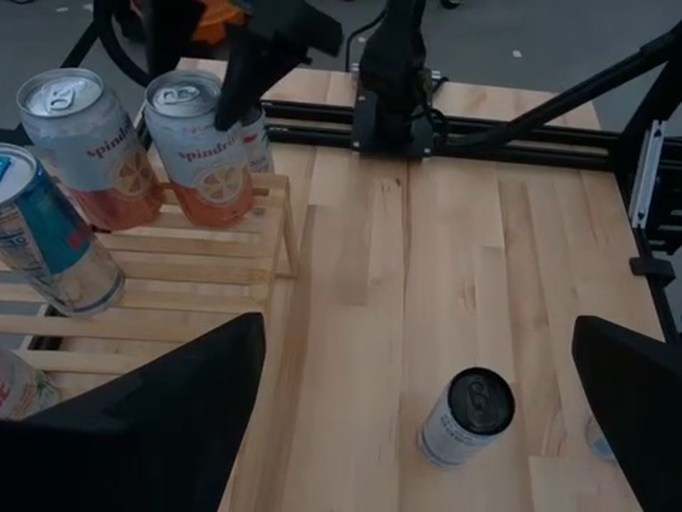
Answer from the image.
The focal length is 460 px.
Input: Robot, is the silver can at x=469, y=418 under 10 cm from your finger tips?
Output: No
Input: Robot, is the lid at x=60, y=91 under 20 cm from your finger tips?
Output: No
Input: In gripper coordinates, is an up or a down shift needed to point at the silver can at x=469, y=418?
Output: Down
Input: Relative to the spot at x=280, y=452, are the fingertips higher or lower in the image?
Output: Higher
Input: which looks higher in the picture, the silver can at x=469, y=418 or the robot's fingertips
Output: The robot's fingertips
